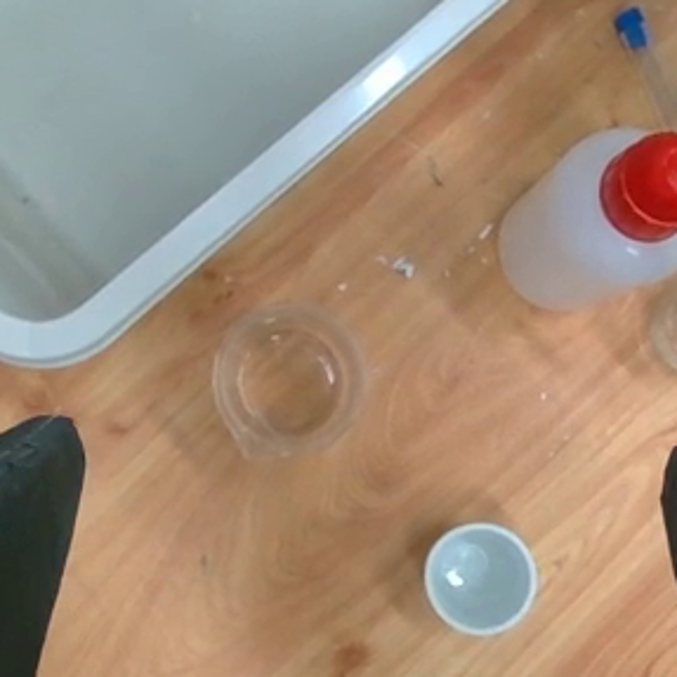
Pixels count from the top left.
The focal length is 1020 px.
Q: With respect to the image's vertical axis, is the cup displaced down or up from the bin seen at (62, 336)?
A: down
Q: Is the cup less than 72 millimetres wide from edge to edge? (Y/N)
A: Y
Q: The bin seen at (62, 336): which way does the bottle have to move to get there, right or left?
A: left
Q: To bring the bottle over to the cup, does the robot need to move it down or up in the image?
A: down
Q: For the bin seen at (62, 336), the stationary target, which direction must the cup be moved horizontally in the image?
A: left
